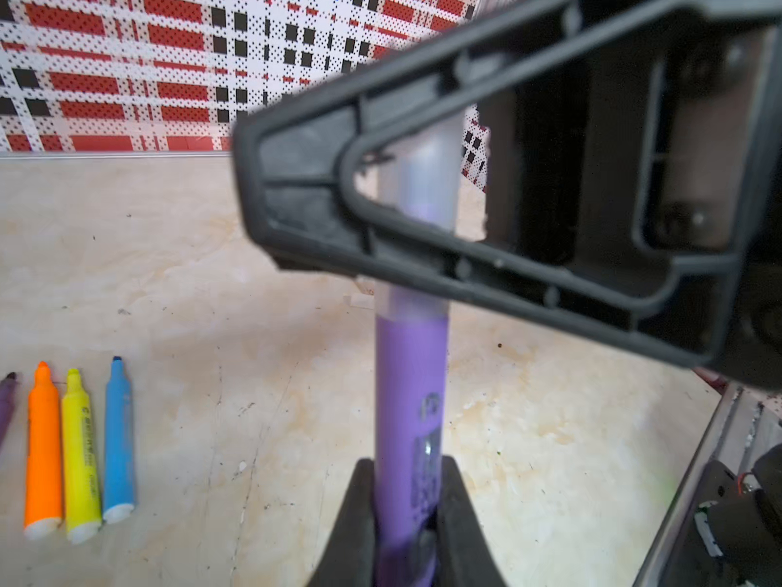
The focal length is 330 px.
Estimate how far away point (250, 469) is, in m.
0.255
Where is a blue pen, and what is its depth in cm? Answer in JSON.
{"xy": [119, 414], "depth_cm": 24.3}
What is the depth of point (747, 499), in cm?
29.2
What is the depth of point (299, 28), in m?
0.548
